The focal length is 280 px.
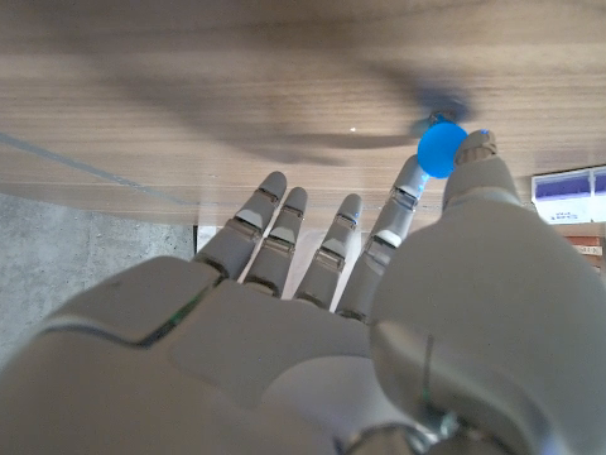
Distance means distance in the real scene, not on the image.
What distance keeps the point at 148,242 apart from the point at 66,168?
1.386 ft

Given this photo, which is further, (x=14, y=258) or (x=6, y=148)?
(x=14, y=258)

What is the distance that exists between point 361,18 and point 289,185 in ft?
0.608

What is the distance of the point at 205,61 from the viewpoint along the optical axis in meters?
0.106

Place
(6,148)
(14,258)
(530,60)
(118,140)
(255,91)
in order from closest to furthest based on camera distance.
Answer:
1. (530,60)
2. (255,91)
3. (118,140)
4. (6,148)
5. (14,258)

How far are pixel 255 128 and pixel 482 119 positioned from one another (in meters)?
0.113

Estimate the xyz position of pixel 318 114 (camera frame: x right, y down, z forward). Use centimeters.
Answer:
(0.8, -4.9, 13.5)

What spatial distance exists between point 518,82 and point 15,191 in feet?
1.651

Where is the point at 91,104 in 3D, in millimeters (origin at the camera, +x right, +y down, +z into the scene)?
(-98, -53, 143)

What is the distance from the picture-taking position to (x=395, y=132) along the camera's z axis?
5.75 inches

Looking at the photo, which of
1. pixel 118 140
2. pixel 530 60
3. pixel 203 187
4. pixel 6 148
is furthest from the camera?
pixel 203 187

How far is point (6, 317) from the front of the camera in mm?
401

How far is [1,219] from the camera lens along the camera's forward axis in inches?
15.54

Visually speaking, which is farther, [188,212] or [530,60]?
[188,212]

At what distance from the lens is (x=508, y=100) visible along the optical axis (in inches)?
4.40

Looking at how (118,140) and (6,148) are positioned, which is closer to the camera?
(118,140)

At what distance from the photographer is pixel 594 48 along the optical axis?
82 mm

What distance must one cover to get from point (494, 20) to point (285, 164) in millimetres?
148

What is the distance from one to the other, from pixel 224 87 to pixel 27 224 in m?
0.460

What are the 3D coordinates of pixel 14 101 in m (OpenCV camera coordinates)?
(-0.136, -0.055, 0.148)

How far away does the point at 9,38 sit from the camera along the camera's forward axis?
105mm

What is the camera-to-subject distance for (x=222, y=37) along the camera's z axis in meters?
0.094

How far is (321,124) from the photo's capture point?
0.144m
